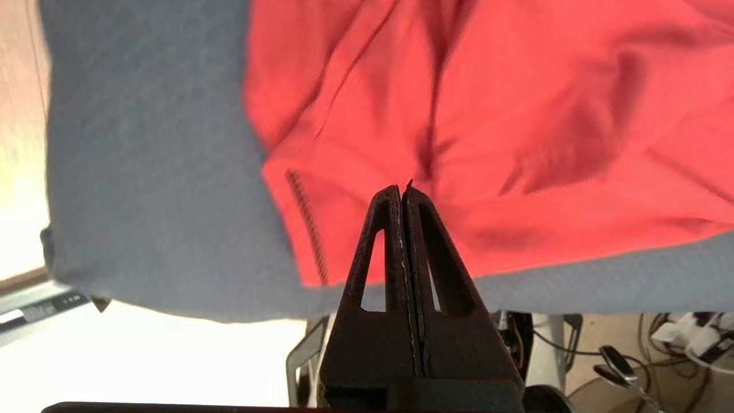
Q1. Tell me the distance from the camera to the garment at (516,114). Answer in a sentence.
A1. I'd say 18 cm.

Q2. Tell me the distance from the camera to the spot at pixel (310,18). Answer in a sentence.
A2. I'd say 14 cm.

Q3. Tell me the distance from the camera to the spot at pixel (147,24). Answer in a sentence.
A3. I'd say 15 cm.

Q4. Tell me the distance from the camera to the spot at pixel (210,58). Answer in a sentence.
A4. I'd say 15 cm.

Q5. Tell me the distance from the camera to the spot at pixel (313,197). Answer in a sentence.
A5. I'd say 17 cm.

